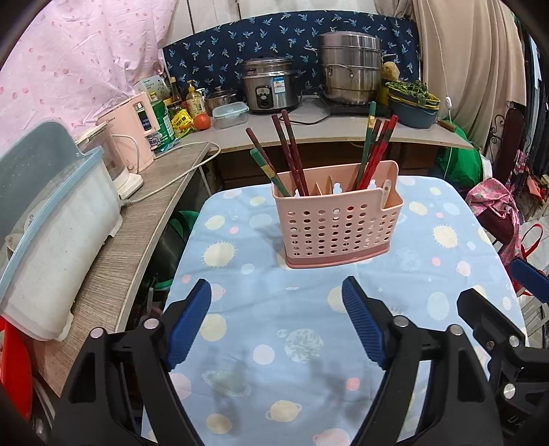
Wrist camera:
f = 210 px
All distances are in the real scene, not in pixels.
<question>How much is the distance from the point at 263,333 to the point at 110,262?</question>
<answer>Roughly 318 mm in a straight line.</answer>
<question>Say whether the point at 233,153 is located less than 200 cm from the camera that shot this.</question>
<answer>yes</answer>
